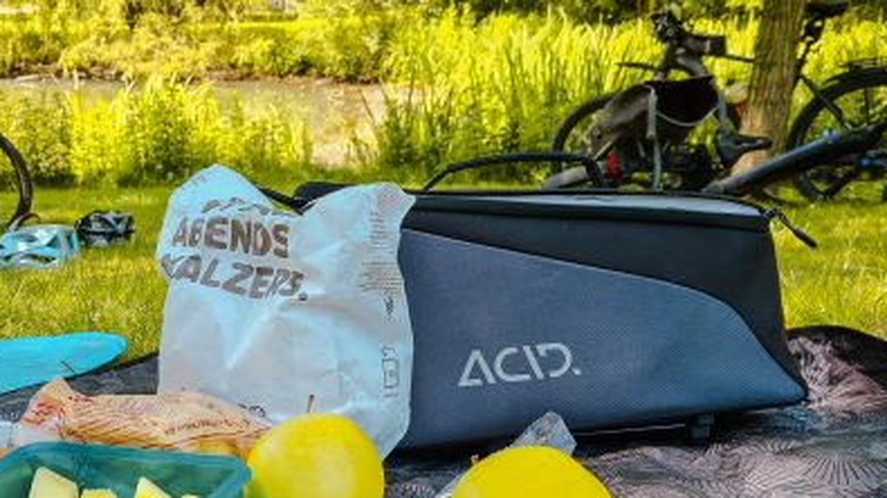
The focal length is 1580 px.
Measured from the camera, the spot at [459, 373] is 929 mm away.
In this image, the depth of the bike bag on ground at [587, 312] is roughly 930 mm.
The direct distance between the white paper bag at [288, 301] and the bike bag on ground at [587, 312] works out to 177 mm.
